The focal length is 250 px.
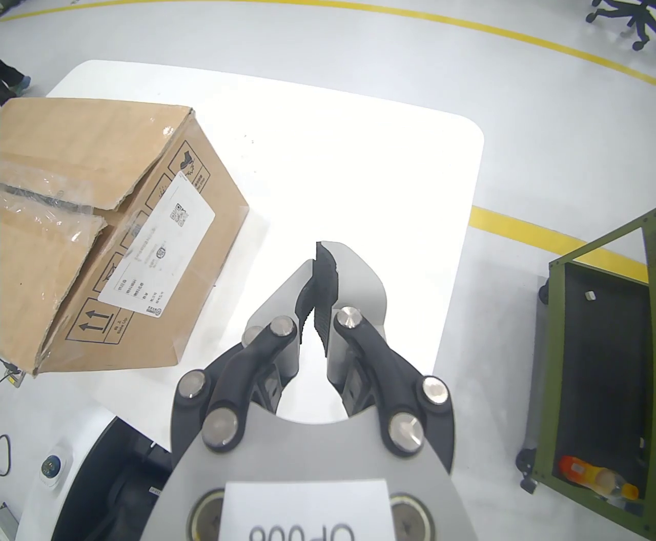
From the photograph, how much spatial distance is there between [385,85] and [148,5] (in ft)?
7.652

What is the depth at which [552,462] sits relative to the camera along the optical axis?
22.43 inches

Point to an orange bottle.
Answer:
(594, 474)

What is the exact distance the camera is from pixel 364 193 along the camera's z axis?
0.365m

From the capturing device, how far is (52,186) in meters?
0.204

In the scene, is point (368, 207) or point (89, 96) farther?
point (89, 96)

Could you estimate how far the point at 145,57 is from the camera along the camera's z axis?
63.50 inches

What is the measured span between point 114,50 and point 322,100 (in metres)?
2.400

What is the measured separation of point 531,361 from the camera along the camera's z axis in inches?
30.86

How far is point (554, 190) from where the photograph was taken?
3.288 feet

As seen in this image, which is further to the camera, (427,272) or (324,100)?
(324,100)

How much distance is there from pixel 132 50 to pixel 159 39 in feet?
0.693

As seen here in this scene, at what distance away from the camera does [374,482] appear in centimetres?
4.9

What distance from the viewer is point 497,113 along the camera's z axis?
1.175m

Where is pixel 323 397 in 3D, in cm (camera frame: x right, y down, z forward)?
(0.7, 15.3, 28.1)

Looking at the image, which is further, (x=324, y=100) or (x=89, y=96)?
(x=89, y=96)

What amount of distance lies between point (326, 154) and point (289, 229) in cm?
14.5

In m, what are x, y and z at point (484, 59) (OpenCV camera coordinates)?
(0.994, -1.210, 1.323)
